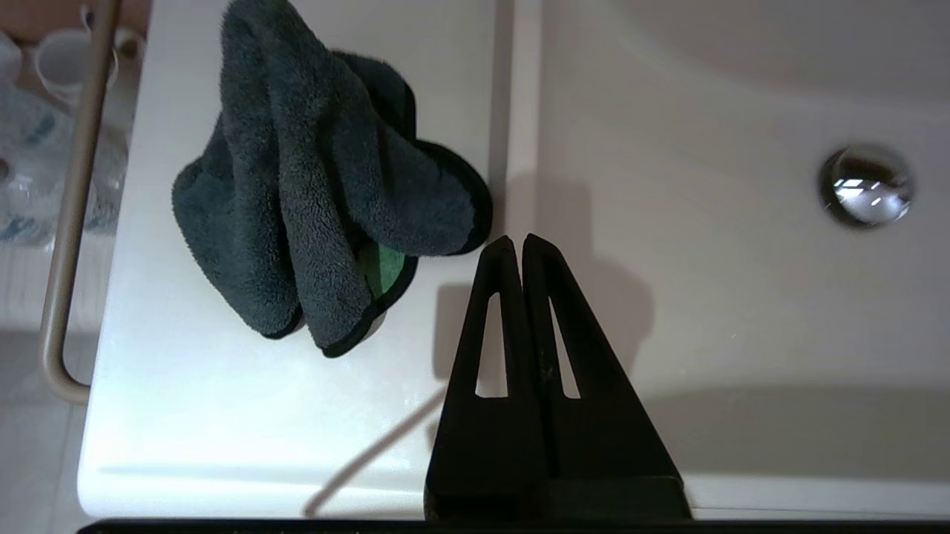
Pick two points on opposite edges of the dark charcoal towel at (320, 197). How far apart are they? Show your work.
Actual size ≈ 13.7 cm
Edge pixels: (221, 74), (399, 295)
Size in the image = √((399 − 221)² + (295 − 74)²) = 284 px
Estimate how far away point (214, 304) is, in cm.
27.4
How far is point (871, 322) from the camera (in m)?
0.343
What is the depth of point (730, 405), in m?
0.309
